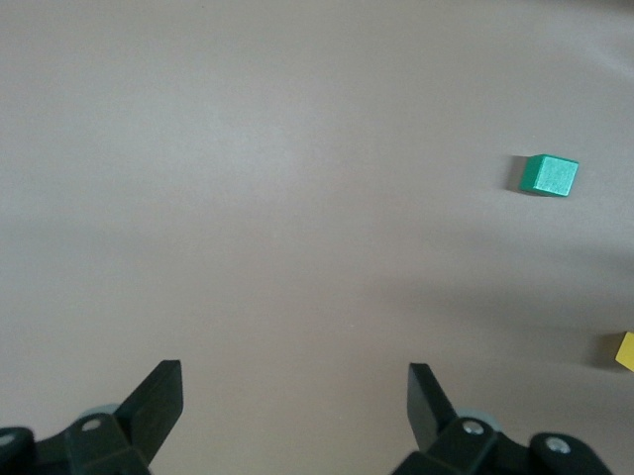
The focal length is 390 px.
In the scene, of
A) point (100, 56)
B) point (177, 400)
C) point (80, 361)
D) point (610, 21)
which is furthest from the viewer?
point (80, 361)

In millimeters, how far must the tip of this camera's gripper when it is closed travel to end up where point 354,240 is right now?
448

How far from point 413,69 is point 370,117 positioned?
3.57 inches

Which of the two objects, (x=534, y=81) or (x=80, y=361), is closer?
(x=534, y=81)

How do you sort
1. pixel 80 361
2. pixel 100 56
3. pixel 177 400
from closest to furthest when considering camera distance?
pixel 177 400
pixel 100 56
pixel 80 361

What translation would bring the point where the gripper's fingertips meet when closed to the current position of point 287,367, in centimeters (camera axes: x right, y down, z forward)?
(-4.3, 14.8, 47.7)

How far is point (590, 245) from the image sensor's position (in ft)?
1.881

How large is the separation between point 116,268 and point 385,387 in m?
0.492

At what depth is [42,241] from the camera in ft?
2.131

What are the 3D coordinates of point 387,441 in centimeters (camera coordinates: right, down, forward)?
(11.5, 33.8, 64.3)

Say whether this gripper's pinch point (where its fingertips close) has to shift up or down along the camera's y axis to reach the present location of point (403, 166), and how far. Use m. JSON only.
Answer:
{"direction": "up", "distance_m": 0.176}

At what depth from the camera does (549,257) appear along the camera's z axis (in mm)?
581

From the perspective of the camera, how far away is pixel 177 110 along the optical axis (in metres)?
0.599

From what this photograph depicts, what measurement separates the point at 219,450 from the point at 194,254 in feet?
1.158

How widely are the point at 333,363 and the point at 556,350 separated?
35.3 centimetres

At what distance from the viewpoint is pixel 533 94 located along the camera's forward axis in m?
0.550

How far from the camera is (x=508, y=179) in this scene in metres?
0.570

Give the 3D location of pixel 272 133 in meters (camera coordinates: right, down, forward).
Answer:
(-0.072, -0.167, 0.591)

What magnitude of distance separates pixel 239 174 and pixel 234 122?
0.081 metres

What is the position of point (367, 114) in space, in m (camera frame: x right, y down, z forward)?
(0.071, -0.191, 0.574)

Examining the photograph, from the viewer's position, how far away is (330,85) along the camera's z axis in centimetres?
57.3

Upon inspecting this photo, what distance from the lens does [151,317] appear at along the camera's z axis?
65.1 cm

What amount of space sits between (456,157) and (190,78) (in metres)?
0.423

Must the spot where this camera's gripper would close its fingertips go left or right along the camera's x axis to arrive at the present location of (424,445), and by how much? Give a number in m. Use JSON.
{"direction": "right", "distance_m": 0.046}

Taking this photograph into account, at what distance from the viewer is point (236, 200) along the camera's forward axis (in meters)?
0.611

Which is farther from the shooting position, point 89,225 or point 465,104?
point 89,225
